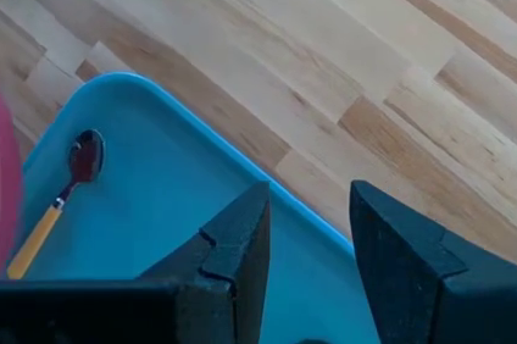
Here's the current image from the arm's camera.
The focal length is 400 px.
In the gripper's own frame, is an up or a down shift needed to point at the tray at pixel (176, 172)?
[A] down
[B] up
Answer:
[A] down
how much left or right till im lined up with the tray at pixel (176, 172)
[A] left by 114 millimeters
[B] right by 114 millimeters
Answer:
[A] left by 114 millimeters
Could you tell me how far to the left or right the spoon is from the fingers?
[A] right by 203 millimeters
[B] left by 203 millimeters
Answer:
[B] left by 203 millimeters
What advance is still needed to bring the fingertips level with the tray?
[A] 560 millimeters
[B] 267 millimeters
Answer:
[B] 267 millimeters
